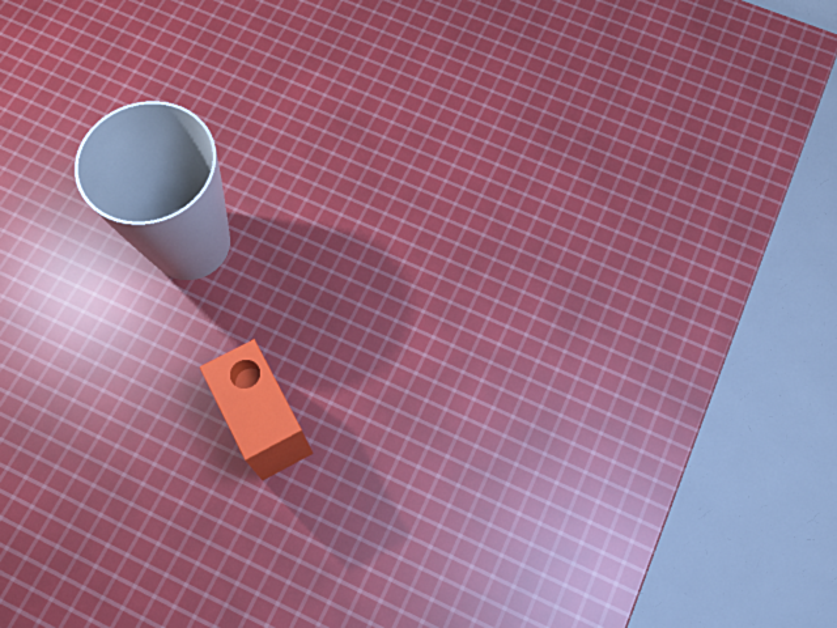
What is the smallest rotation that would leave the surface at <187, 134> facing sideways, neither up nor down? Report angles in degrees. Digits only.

6

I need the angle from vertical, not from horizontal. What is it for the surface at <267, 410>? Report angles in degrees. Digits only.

90

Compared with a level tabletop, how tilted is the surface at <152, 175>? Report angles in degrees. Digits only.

83

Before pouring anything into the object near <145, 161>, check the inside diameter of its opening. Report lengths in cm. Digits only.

9.5

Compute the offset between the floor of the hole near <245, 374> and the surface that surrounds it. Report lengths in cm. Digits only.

2.1

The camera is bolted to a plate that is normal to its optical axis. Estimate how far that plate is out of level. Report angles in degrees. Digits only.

21

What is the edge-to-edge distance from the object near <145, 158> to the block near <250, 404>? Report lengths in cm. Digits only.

9.0

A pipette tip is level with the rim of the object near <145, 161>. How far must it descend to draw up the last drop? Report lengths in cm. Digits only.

13.0

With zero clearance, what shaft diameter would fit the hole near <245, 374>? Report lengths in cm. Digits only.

2.2

